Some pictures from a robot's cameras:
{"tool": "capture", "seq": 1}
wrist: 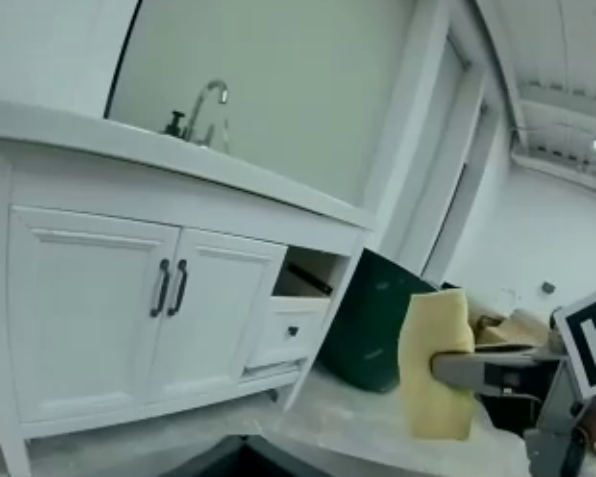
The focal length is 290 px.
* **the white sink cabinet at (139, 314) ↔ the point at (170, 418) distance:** 497mm.
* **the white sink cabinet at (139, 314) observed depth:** 496mm.
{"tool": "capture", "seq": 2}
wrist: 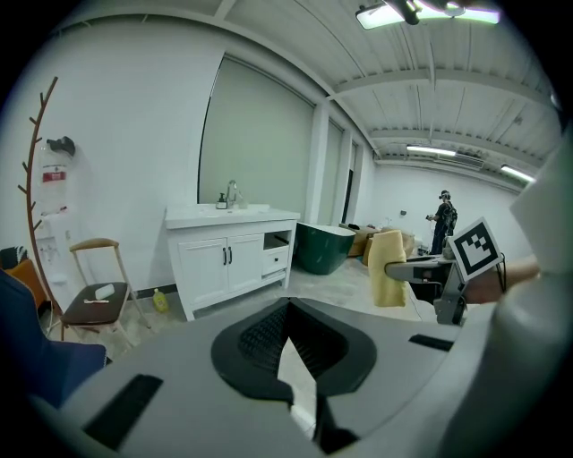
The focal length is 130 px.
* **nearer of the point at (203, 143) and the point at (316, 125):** The point at (203, 143).
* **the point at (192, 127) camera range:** 832mm.
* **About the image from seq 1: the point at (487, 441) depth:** 1275mm.
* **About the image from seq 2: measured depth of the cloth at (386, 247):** 215mm.
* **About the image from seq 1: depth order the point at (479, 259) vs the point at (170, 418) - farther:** The point at (479, 259).
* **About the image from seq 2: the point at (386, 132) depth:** 2535mm.
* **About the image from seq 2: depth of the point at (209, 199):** 1242mm.
